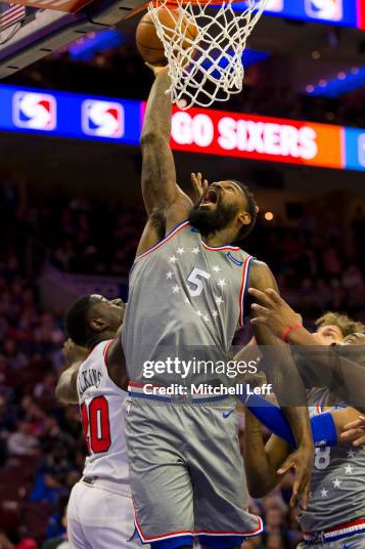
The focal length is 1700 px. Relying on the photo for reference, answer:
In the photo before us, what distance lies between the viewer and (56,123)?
1850 cm

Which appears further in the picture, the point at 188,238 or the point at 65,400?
the point at 65,400

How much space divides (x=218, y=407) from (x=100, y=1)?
1.73m

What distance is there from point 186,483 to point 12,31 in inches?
103

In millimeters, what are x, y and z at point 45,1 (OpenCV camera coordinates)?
(-550, -1093, 6801)

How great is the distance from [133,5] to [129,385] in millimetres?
1478

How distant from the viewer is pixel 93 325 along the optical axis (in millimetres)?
7917

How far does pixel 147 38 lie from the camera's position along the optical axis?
7.11m

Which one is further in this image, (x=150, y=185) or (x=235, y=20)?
(x=235, y=20)

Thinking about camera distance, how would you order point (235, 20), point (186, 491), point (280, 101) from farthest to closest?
point (280, 101) → point (235, 20) → point (186, 491)

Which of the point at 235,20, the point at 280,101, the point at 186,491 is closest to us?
the point at 186,491

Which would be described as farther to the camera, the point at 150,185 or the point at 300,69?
the point at 300,69

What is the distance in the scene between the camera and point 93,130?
1917 cm

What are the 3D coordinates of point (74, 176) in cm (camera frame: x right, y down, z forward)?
(-196, -177, 3072)

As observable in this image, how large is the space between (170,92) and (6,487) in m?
10.1

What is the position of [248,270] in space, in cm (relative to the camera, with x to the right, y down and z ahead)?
(25, -1, 635)

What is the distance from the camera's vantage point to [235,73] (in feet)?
25.1

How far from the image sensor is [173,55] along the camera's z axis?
23.1 feet

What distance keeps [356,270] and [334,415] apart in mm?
18733

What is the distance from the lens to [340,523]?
260 inches

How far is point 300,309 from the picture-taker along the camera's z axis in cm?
2163

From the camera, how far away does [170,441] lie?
19.4 feet

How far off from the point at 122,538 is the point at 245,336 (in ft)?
3.77
